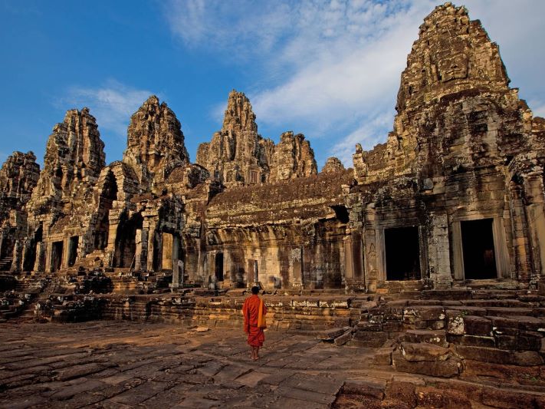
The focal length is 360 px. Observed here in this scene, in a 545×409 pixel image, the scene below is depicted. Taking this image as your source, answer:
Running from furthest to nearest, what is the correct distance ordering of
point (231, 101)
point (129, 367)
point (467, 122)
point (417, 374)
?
point (231, 101) → point (467, 122) → point (129, 367) → point (417, 374)

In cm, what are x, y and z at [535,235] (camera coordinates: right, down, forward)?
(606, 71, 827)

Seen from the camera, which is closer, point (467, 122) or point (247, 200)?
point (467, 122)

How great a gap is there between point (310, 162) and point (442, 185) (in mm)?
27824

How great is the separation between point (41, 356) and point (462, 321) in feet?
22.5

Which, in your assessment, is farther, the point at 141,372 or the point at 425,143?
the point at 425,143

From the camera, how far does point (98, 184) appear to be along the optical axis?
23.6m

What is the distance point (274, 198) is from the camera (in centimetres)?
1778

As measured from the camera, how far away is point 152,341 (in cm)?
782

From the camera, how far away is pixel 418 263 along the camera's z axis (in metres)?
14.4

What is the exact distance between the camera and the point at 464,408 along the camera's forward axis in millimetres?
3618

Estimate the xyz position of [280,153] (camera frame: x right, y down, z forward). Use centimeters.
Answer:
(77, -465, 3285)

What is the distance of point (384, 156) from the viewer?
48.0ft

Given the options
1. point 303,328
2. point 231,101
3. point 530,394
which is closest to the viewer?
point 530,394

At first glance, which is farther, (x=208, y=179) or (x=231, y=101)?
(x=231, y=101)

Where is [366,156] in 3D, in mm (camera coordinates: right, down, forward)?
(4193, -2131, 16049)

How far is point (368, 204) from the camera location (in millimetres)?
11931

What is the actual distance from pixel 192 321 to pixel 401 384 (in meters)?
7.90

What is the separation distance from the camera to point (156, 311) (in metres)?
11.6

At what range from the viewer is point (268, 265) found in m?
17.2

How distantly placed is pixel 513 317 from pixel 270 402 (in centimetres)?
364

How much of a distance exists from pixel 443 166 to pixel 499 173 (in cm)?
144

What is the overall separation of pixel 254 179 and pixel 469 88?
4268 centimetres
